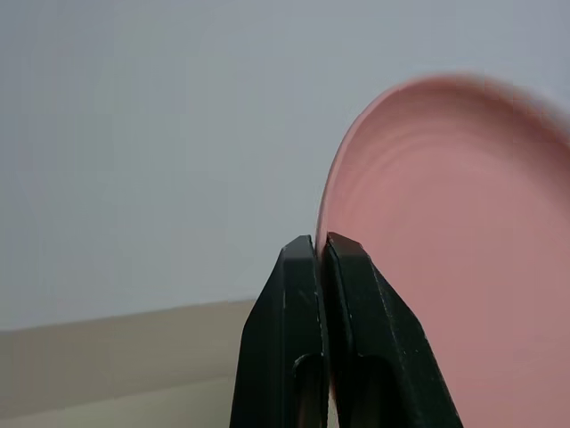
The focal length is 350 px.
- pixel (382, 159) depth from viewpoint (cm): 13.5
- camera range to pixel (552, 163) (cm): 17.0
- which farther pixel (264, 325) vs pixel (430, 90): pixel (430, 90)
- depth to pixel (337, 251) (cm): 8.2
